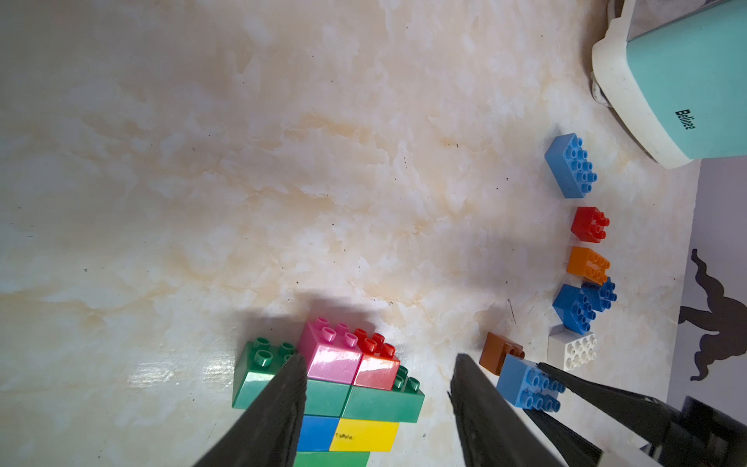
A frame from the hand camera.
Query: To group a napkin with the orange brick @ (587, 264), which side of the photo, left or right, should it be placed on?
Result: Right
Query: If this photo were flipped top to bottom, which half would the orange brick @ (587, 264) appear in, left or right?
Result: Right
